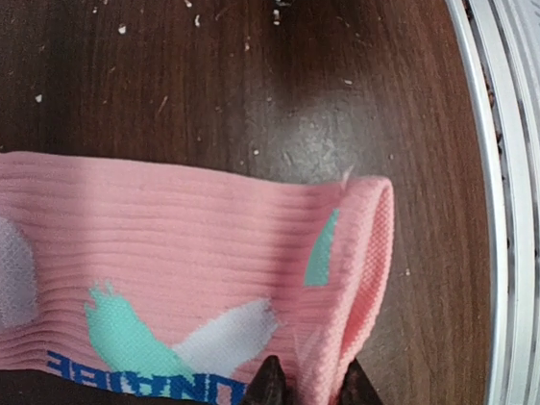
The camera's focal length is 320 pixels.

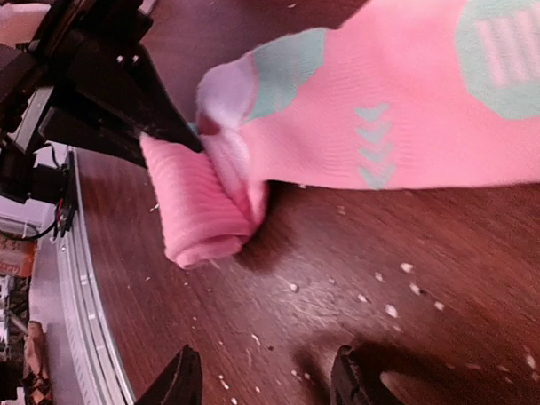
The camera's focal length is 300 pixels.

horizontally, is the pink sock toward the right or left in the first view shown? Left
